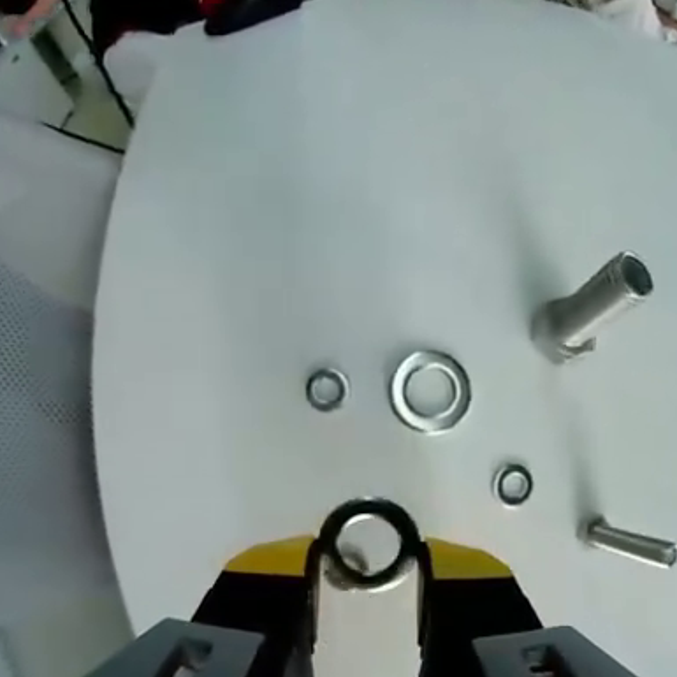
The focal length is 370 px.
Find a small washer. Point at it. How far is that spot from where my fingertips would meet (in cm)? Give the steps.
Where the fingertips would meet: at (365, 551), depth ≈ 12.5 cm
Small washer: at (327, 385), depth ≈ 16.0 cm
Ahead = object depth - fingertip depth = 16.0 - 12.5 = 3.5 cm
Right of the fingertips ≈ -1.5 cm
Down from the fingertips ≈ -5.9 cm
Straight-line distance = √(ahead² + right² + down²) = √(3.5² + (-1.5)² + (-5.9)²) = 7.0 cm
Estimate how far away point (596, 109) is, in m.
0.193
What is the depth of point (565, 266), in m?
0.165
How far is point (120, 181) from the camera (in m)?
0.200
